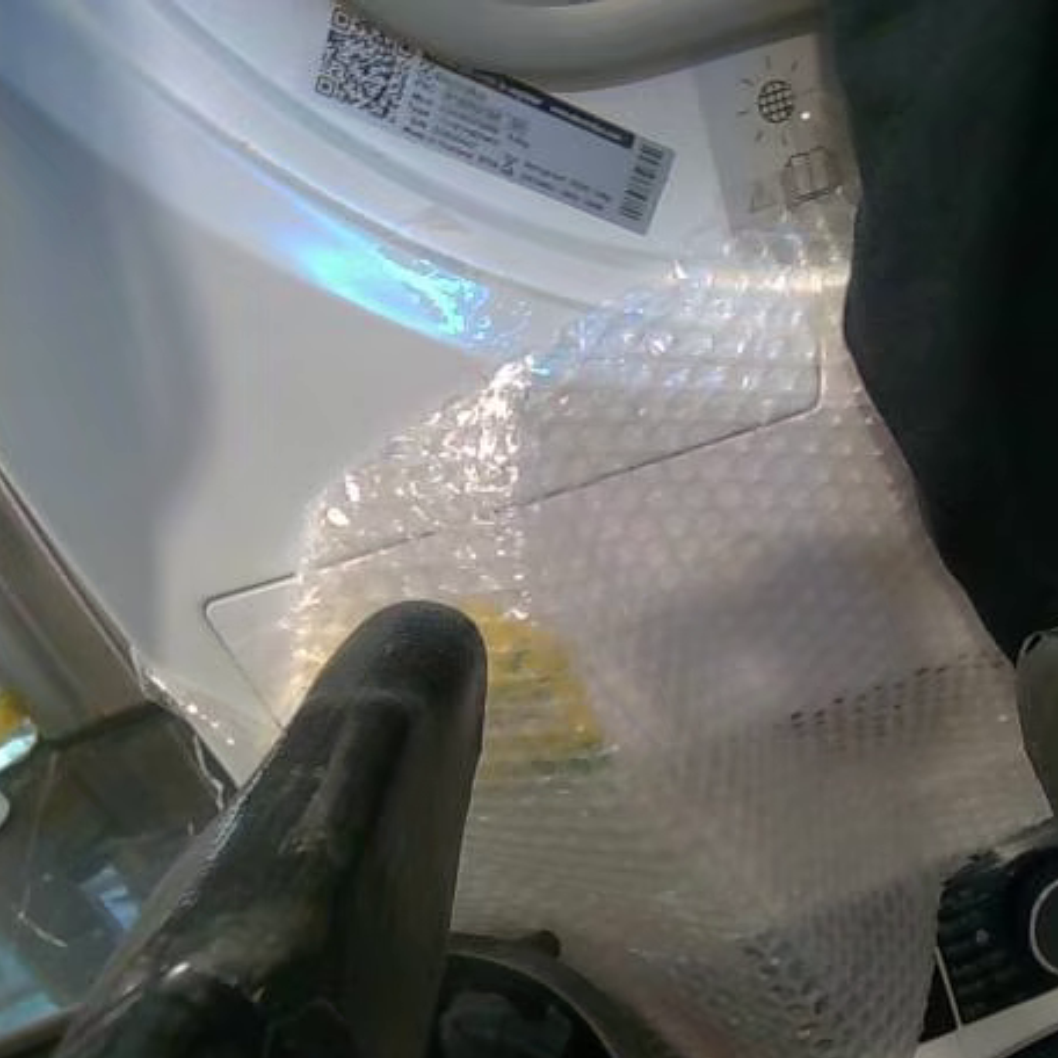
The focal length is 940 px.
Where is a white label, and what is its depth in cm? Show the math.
Position in the image: (479, 117)
Opposite edges: (323, 52), (659, 191)
Size in pixels = √((659 − 323)² + (191 − 52)²) = 364 px
True size ≈ 8.3 cm
Distance = focal length × true size / size in pixels = 940 × 8.3 / 364 = 21.4 cm
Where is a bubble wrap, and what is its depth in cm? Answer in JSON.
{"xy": [750, 725], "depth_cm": 28.0}
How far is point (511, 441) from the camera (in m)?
0.228
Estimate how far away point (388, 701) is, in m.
0.074
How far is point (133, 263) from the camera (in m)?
0.200
